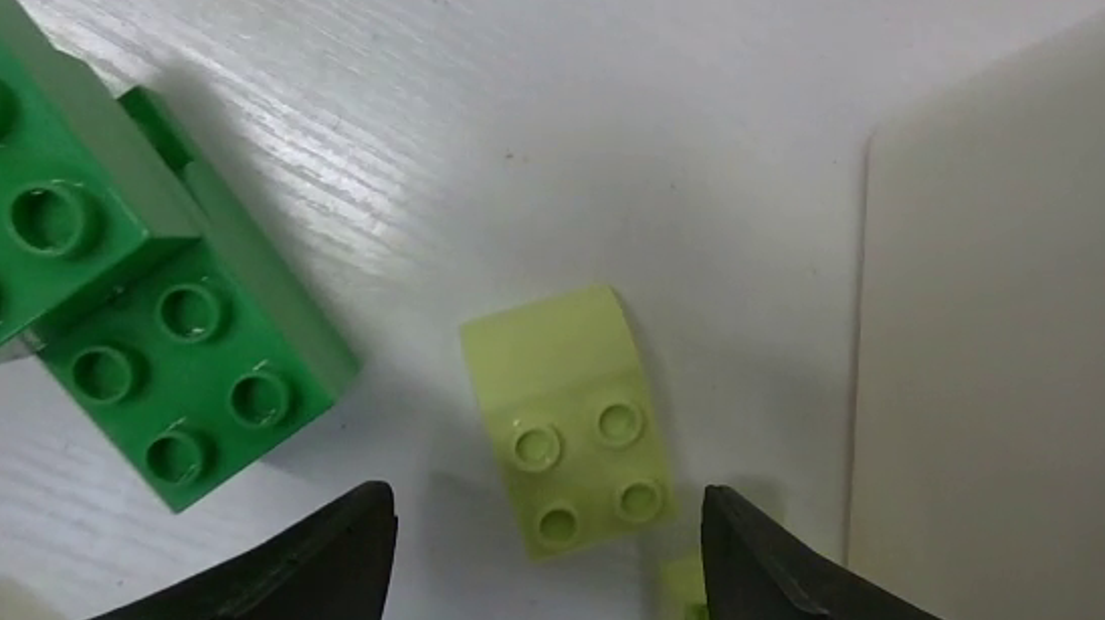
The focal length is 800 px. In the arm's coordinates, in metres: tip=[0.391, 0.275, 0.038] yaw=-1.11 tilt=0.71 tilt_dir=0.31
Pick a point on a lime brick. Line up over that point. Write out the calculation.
Lime brick: at (564, 400)
Spot straight below the gripper: (543, 498)
Gap right in the picture ≈ 0.004 m
Gap up in the picture ≈ 0.019 m
Picture right, in the arm's axes = (cos(yaw), sin(yaw)) = (cos(-1.11), sin(-1.11)) = (0.445, -0.896)
Picture up, in the arm's axes = (-sin(yaw), cos(yaw)) = (0.896, 0.445)
Move = gap right × picture right + gap up × picture up = 0.004 × (0.445, -0.896) + 0.019 × (0.896, 0.445) = (0.019, 0.005) m
Goal = tip + move = (0.391, 0.275) + (0.019, 0.005) = (0.410, 0.280) m
Length of the move = √(0.019² + 0.005²) = 0.01965 m
Already lined up (within 0.02 m)? 0.01965 < 0.02, so yes
